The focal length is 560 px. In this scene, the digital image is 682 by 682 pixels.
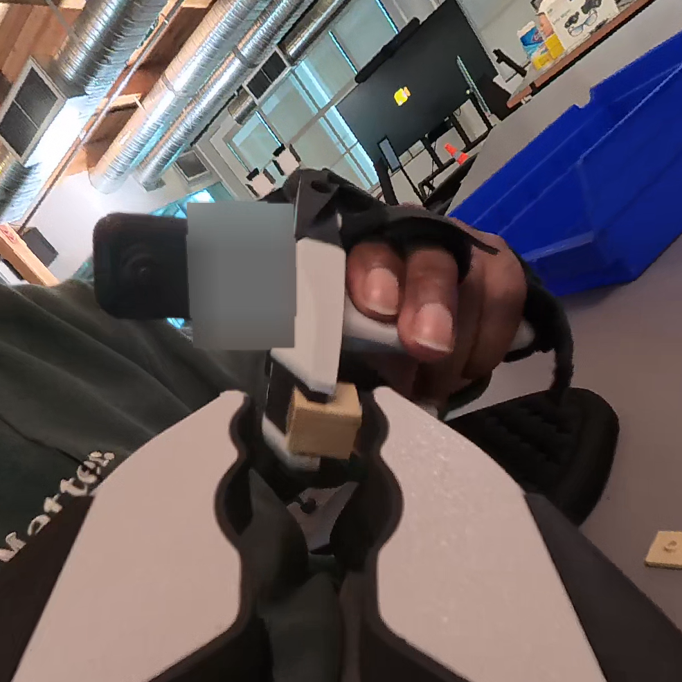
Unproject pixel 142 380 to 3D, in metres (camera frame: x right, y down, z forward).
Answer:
(-0.136, 0.031, 0.371)

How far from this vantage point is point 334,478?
0.398 meters

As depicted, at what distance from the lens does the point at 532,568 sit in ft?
0.253

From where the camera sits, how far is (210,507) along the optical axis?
8.6 centimetres

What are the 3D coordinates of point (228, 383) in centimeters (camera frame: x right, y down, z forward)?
(-8.9, 3.8, 42.4)

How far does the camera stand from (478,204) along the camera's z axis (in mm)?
635

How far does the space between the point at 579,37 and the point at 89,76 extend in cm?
302.8

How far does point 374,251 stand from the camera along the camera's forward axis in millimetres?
193

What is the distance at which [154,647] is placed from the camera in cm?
6.2

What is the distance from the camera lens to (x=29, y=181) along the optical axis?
4.407 meters

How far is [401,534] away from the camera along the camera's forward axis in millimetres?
83

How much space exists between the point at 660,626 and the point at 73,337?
0.367 m

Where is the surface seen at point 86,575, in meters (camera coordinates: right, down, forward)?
(-0.036, 0.034, 0.072)

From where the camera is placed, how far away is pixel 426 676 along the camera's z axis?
2.43 inches
